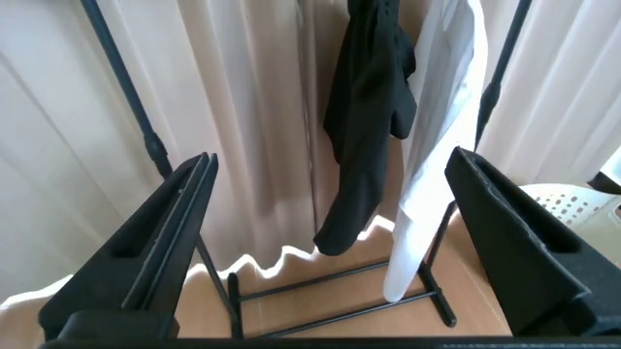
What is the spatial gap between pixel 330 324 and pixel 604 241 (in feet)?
3.318

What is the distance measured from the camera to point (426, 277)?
1.269m

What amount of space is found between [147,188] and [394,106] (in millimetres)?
775

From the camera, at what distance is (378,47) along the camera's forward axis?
1.513 ft

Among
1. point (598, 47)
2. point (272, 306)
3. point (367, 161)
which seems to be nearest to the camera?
point (367, 161)

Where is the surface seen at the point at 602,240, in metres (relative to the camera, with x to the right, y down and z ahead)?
(1.034, 0.230, 1.090)

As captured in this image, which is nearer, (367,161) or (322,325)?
(367,161)

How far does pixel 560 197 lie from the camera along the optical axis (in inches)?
45.52

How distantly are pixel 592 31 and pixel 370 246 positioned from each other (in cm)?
103.3

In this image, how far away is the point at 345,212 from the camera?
0.563 meters

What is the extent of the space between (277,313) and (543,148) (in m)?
1.189

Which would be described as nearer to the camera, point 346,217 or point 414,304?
point 346,217

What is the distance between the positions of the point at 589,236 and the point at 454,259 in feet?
1.543

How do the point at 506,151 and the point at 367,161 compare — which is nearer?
the point at 367,161

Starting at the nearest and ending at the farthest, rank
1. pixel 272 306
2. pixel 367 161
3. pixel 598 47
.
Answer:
pixel 367 161 → pixel 598 47 → pixel 272 306

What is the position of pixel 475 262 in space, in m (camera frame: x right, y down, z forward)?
(0.717, 0.371, 1.329)

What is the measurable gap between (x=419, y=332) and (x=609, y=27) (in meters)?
1.099

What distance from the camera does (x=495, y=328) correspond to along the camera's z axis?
1.125m

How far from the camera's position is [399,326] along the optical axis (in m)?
1.161

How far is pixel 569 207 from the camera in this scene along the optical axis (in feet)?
3.772

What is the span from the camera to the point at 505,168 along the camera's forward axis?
1202 mm

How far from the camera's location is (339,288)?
4.205ft

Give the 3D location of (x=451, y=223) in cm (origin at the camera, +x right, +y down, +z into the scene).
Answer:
(67.8, 22.6, 147.3)
